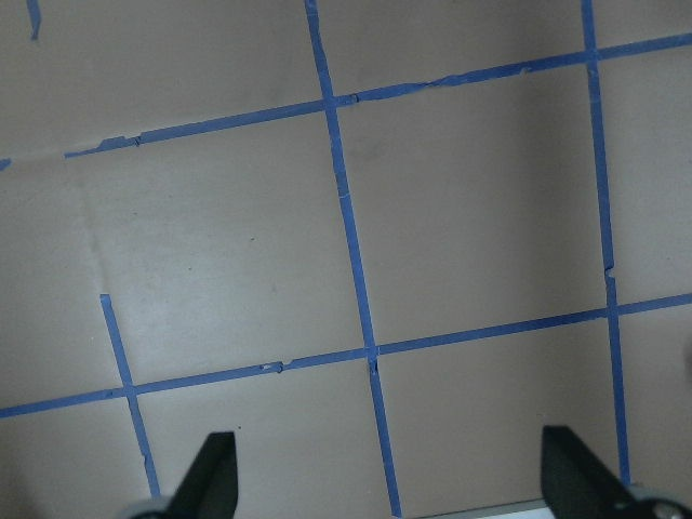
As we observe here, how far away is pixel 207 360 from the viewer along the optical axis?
0.503 m

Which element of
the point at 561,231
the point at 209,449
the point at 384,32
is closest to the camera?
the point at 209,449

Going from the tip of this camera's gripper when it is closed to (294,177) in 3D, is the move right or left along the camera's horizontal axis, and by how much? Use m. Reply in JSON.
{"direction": "left", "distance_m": 0.062}

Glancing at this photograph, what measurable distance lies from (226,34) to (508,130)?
0.269m

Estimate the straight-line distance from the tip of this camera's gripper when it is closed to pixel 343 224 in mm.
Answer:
331

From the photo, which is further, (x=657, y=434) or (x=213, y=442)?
(x=657, y=434)

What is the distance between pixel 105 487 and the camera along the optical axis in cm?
52.9

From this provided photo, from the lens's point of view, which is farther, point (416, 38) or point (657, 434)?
point (657, 434)

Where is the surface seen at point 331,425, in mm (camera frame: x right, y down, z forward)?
(-17, 170, 515)

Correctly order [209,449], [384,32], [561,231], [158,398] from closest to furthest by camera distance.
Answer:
[209,449] < [384,32] < [561,231] < [158,398]

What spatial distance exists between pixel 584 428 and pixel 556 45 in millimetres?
375

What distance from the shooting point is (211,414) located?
513 mm

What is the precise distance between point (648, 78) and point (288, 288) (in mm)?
383

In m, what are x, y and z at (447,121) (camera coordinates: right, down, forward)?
(0.090, -0.126, 0.461)

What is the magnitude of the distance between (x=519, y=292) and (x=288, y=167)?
0.829ft

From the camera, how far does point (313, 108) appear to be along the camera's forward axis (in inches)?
18.07

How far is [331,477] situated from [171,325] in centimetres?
22.8

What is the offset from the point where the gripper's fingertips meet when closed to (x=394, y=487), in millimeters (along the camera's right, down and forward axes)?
(36, 181, 367)

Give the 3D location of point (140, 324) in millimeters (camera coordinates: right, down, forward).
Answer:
(-205, 65, 496)

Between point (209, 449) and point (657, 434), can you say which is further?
point (657, 434)

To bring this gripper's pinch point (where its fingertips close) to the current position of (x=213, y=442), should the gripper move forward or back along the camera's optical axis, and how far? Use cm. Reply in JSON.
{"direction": "back", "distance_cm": 2.1}

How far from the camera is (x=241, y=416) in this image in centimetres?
51.4

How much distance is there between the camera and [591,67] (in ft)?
1.479

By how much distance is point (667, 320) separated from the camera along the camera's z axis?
1.617 ft

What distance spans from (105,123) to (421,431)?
16.83 inches

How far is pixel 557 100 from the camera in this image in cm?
45.6

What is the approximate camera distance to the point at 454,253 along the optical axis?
48.3 cm
